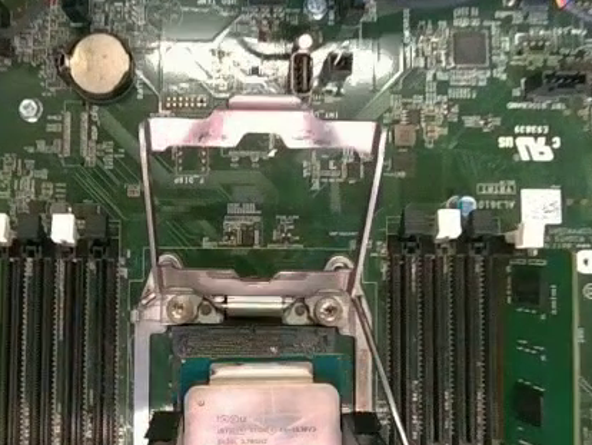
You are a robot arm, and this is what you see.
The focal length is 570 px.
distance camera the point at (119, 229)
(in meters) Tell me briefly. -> That's 0.180 m.
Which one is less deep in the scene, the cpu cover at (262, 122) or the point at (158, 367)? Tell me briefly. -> The cpu cover at (262, 122).
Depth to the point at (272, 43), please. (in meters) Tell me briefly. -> It's 0.189 m away.
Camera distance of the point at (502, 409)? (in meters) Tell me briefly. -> About 0.184 m from the camera.
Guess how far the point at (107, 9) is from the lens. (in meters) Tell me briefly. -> Somewhere near 0.183 m.
